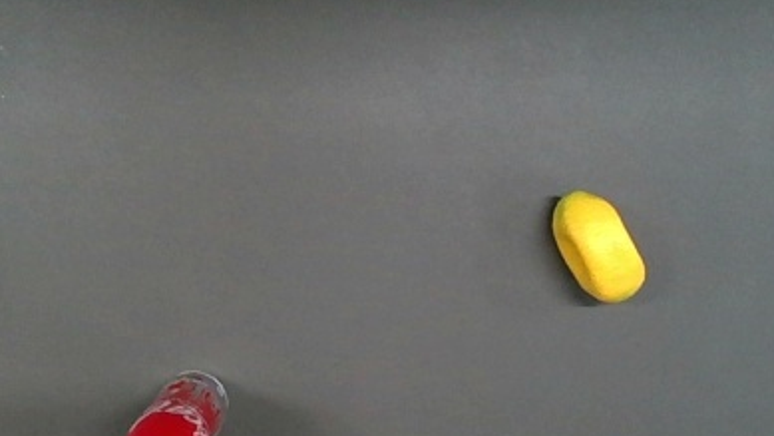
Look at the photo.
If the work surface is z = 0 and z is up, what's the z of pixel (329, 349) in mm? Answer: 0 mm
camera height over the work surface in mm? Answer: 593 mm
